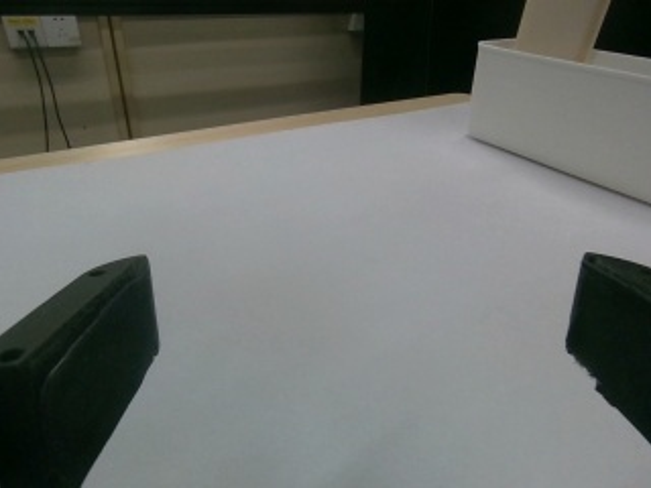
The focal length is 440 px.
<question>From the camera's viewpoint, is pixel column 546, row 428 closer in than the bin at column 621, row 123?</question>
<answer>yes</answer>
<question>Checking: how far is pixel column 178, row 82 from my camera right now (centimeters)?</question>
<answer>Roughly 145 centimeters from the viewpoint.</answer>
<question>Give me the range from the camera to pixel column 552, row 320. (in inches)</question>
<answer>Roughly 9 inches.</answer>
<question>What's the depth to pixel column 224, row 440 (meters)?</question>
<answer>Roughly 0.17 meters from the viewpoint.</answer>
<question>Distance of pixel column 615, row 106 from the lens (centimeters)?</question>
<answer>Maybe 36 centimeters.</answer>
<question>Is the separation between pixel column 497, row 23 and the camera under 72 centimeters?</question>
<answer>no</answer>
